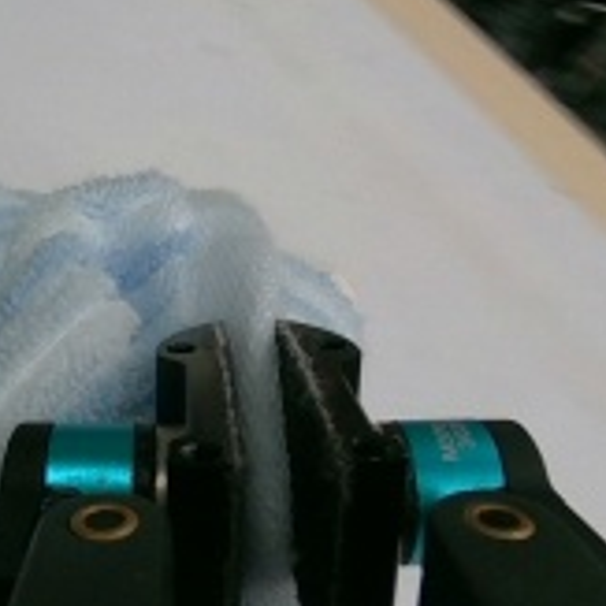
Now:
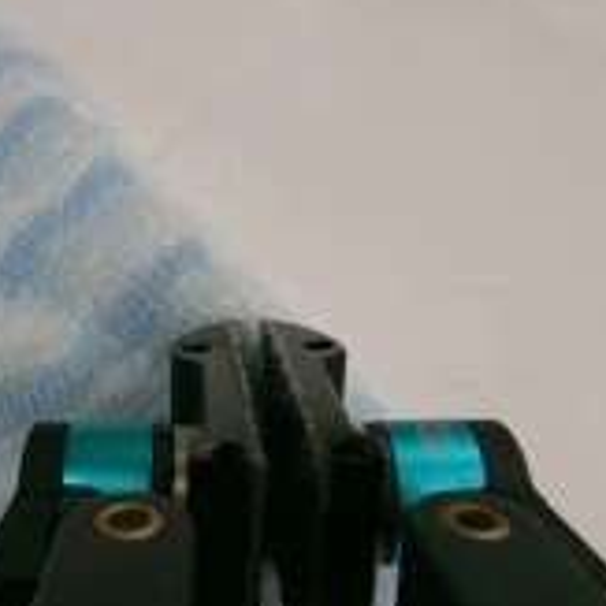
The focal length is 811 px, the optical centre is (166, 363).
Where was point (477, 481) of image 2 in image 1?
on the gripper
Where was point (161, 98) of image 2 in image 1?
hidden
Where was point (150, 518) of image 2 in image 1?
on the gripper
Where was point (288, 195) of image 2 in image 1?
out of view
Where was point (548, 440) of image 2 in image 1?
out of view
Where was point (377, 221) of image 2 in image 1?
out of view
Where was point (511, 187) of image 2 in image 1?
out of view
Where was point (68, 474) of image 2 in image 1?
on the gripper
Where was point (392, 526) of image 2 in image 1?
on the gripper
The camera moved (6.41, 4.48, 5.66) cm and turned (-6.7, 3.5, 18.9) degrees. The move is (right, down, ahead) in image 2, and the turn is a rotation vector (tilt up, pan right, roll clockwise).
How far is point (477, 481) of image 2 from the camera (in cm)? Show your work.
Match in image 1: it moves with the camera, so can't triangulate
Depth by eye ≈ 8.1 cm
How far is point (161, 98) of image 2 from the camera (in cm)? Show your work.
Match in image 1: hidden, so can't triangulate
Depth by eye ≈ 18.0 cm
